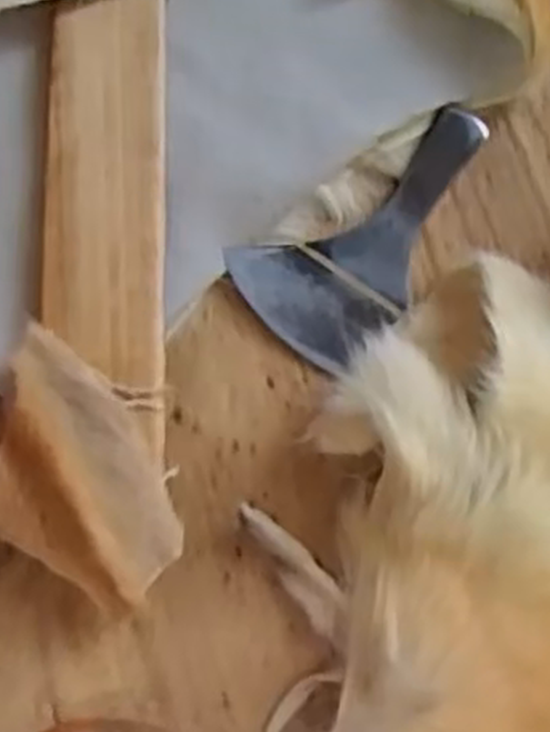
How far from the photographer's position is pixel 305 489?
428 mm

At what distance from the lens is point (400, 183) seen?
0.453 meters

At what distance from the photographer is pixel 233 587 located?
43.3 centimetres

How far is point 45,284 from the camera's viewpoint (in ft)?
1.442

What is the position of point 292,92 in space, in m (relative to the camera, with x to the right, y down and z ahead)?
(0.008, -0.124, 0.447)

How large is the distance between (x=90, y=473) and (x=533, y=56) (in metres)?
0.260

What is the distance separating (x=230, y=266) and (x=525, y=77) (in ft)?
0.518

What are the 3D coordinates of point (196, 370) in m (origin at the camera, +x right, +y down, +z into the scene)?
(-0.034, 0.001, 0.445)

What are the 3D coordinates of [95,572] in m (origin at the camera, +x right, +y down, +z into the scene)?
(-0.069, 0.078, 0.404)

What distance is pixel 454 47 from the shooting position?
449mm

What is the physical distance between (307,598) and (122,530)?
0.080 meters

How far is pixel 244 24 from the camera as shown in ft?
1.489

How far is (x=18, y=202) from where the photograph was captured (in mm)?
442

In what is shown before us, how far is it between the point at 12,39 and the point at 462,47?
0.201 m

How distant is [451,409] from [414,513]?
4.2 cm

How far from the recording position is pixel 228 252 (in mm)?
442

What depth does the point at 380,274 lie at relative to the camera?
441 millimetres

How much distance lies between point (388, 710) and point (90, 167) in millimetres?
249
